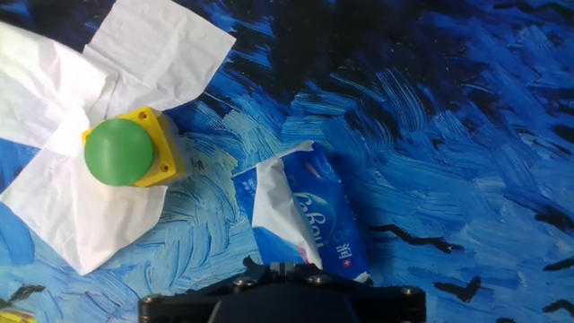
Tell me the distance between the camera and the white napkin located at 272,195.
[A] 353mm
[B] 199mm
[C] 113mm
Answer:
[A]
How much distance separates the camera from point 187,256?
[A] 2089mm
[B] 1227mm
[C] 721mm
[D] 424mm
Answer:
[D]
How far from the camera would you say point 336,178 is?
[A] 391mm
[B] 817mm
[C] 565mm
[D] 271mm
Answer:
[A]
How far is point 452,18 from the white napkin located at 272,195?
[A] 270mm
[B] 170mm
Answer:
[A]
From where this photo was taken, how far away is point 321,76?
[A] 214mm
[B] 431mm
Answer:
[B]
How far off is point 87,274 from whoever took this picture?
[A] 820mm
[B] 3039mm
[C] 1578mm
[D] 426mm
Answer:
[D]
